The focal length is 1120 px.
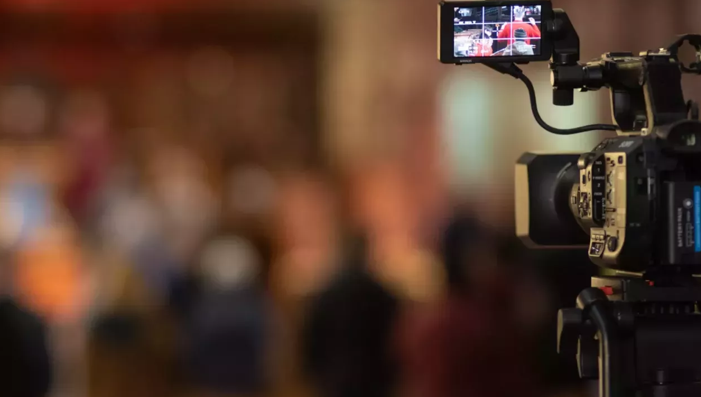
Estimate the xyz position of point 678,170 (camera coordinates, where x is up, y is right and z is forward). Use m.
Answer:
(0.04, 0.49, 1.66)

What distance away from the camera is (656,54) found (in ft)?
5.61

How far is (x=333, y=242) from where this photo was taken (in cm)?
771

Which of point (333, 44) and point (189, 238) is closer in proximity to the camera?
point (189, 238)

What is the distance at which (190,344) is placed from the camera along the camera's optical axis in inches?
307

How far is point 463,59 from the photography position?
5.92ft

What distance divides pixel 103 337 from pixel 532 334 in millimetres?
2549

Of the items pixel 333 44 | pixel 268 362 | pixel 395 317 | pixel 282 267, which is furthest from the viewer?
pixel 333 44

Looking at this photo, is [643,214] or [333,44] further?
[333,44]

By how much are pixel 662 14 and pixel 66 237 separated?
6.81 metres

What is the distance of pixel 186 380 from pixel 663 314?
253 inches

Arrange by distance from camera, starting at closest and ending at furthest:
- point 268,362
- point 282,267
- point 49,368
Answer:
1. point 49,368
2. point 268,362
3. point 282,267

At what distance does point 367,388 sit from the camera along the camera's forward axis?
705 cm

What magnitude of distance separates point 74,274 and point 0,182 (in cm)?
169

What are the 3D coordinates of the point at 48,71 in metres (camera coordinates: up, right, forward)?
(1.63, -3.86, 14.40)

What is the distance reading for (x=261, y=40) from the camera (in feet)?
46.9

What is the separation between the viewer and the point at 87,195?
12239mm

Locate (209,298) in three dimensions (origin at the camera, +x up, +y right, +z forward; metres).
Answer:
(-0.68, -0.95, 7.64)

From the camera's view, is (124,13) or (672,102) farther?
(124,13)

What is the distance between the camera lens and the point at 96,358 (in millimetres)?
6934

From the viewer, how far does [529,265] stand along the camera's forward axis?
6.32 m

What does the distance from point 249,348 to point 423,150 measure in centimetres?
443

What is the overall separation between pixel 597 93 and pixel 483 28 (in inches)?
246
